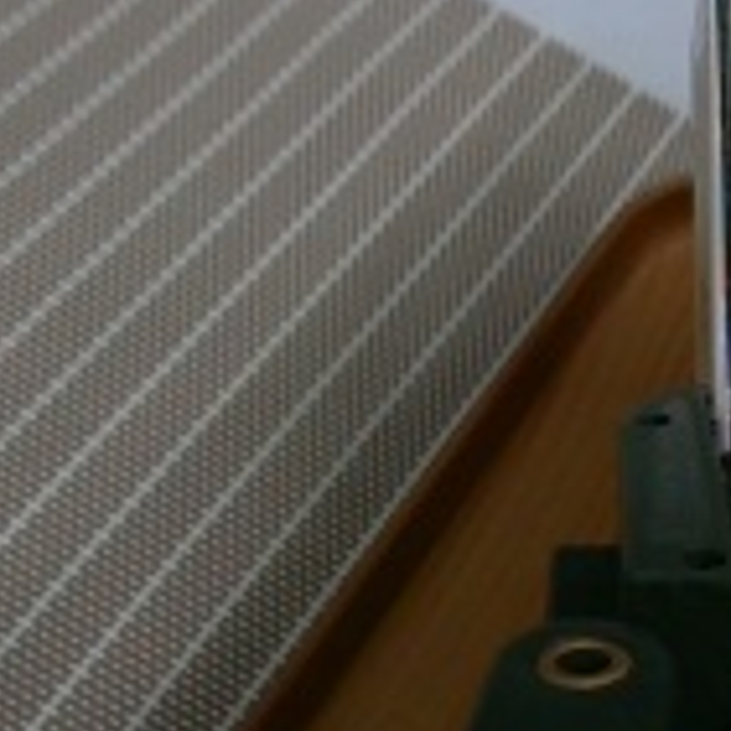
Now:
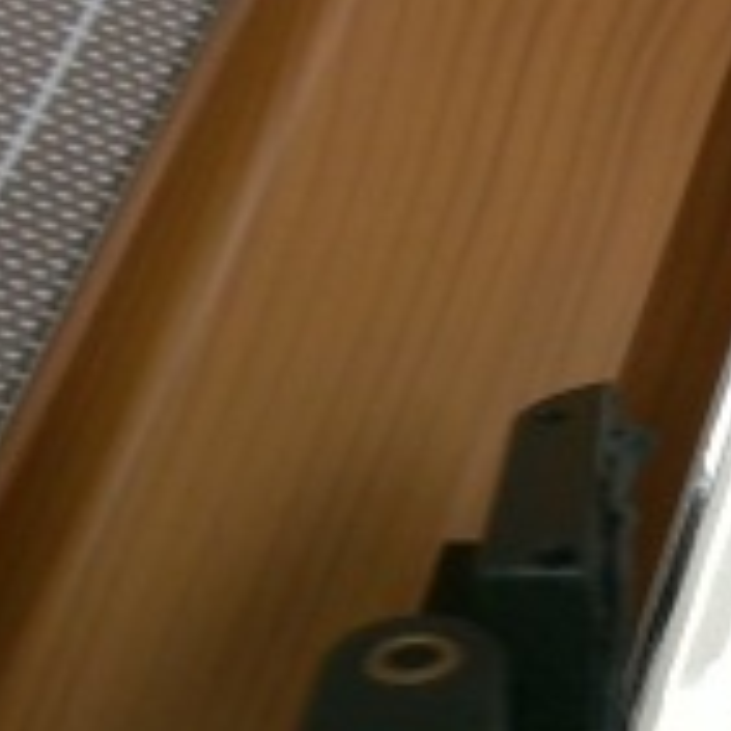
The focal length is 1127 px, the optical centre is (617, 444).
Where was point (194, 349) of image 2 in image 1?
[474, 509]
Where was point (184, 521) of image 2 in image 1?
[451, 605]
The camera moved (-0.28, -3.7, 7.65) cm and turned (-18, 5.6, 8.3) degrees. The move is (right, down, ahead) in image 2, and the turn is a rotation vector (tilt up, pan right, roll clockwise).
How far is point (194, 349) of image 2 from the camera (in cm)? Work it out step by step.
Match in image 1: (474, 509)
Lens distortion: small
Without the rotation = (474, 509) rotated by (18, -5.6, -8.3) degrees = (339, 177)
Parallax in y = 177 - 349 = -172 px
Pixels from centre = 177 - 444 = -267 px
Depth = (focal length * move down - pixels from centre * move ahead) / parallax = (1127 * (-3.7) - (-267) * 7.65) / (-172) = (-4169.9 - (-2042.55)) / (-172) = -2127.35 / (-172) = 12.4 cm
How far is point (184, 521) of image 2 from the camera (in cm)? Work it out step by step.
Match in image 1: (451, 605)
Lens distortion: small
Without the rotation = (451, 605) rotated by (18, -5.6, -8.3) degrees = (335, 280)
Parallax in y = 280 - 521 = -241 px
Pixels from centre = 280 - 444 = -164 px
Depth = (focal length * move down - pixels from centre * move ahead) / parallax = (1127 * (-3.7) - (-164) * 7.65) / (-241) = (-4169.9 - (-1254.6)) / (-241) = -2915.3 / (-241) = 12.1 cm
